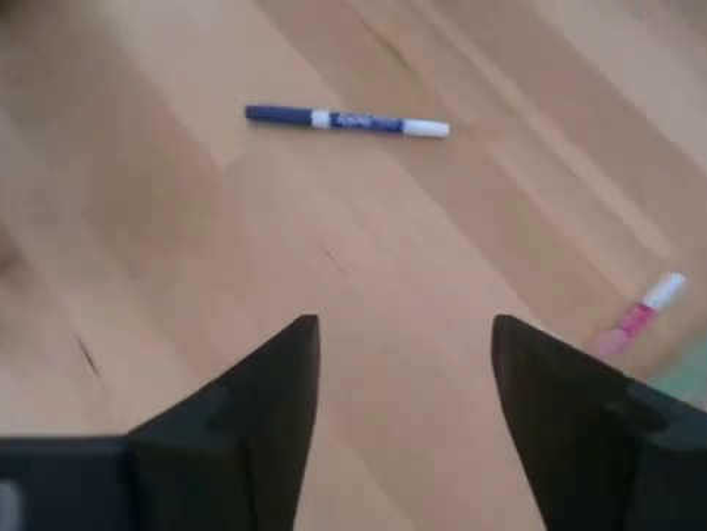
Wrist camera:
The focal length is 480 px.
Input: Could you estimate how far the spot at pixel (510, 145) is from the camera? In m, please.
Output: 0.320
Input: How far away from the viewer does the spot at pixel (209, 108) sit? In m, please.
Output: 0.346
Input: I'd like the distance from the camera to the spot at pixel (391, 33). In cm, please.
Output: 34.4
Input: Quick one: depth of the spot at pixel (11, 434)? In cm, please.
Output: 31.5
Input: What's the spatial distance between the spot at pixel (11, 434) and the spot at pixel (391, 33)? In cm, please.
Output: 37.7
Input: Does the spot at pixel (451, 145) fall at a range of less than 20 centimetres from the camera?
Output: No.
